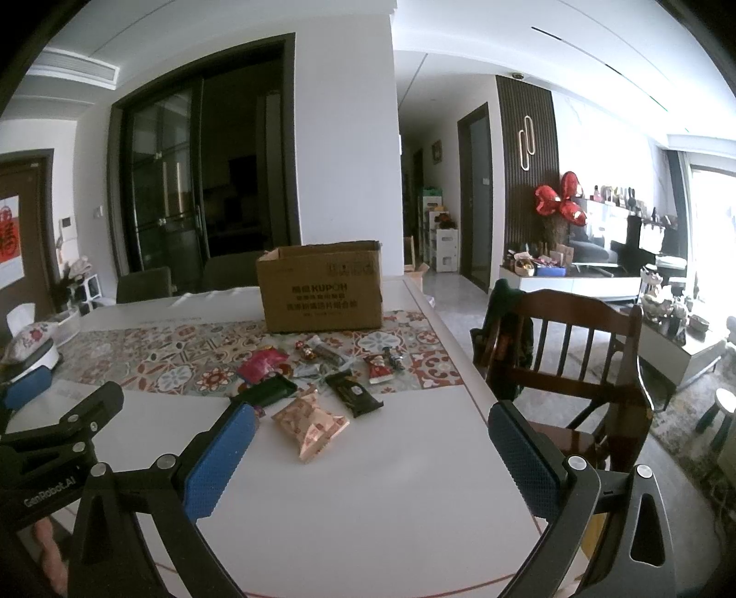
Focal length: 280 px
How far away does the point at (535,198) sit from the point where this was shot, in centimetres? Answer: approximately 222.5 cm
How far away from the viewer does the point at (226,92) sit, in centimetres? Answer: approximately 128.6 cm
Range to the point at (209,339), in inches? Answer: approximately 21.2 in
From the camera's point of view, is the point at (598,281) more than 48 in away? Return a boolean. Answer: true
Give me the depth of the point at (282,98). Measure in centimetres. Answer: approximately 125.9 cm
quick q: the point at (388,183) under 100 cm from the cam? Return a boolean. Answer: false
